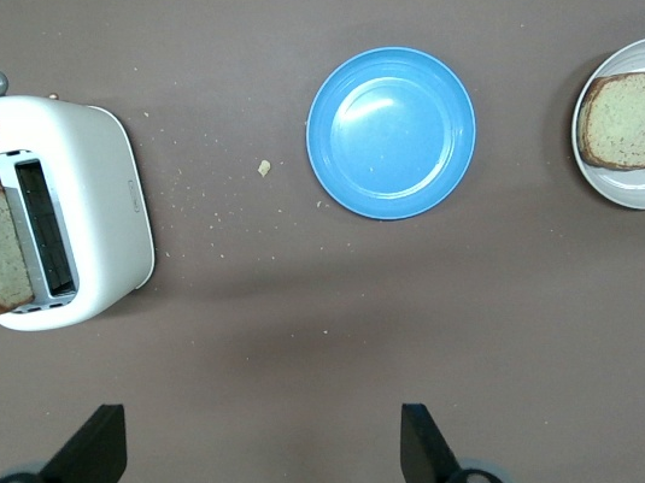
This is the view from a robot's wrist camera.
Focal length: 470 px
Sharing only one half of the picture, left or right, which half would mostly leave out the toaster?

right

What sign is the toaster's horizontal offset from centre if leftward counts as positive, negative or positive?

positive

